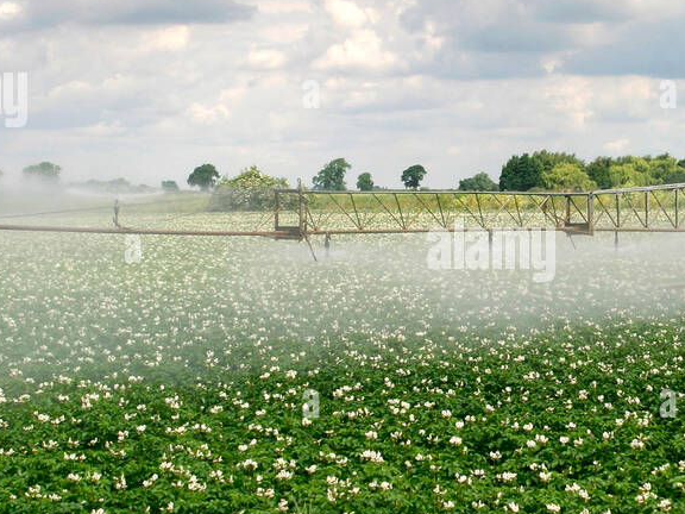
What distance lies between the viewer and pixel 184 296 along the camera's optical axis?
3483 cm

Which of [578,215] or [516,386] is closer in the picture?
[516,386]

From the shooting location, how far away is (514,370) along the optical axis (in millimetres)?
20464

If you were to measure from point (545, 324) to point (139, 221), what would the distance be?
144 feet

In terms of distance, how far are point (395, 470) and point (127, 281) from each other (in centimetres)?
2702

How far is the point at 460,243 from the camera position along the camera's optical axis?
47.6 m

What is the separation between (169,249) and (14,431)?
127 feet

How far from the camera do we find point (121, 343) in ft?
85.6

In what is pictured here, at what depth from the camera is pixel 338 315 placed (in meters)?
29.5

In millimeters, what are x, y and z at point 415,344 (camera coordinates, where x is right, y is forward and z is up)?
(1797, 24334, -2143)

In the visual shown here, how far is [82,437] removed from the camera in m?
16.8

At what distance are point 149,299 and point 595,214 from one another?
2012cm

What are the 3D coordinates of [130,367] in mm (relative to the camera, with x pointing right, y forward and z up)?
(-4601, 22783, -2446)

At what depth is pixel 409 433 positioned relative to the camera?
1610 cm

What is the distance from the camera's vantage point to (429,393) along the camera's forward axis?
1883cm

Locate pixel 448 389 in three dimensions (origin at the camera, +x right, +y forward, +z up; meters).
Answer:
(2.06, 19.12, -2.57)

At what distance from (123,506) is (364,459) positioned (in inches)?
141

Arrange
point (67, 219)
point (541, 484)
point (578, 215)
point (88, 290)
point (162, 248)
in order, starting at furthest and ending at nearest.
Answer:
point (67, 219), point (162, 248), point (578, 215), point (88, 290), point (541, 484)

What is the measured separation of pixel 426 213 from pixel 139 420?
21.0 meters

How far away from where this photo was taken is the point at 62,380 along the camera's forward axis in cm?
2132

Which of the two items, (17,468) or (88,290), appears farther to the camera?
(88,290)

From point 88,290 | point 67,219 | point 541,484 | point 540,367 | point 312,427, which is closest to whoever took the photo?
point 541,484

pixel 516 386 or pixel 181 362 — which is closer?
pixel 516 386
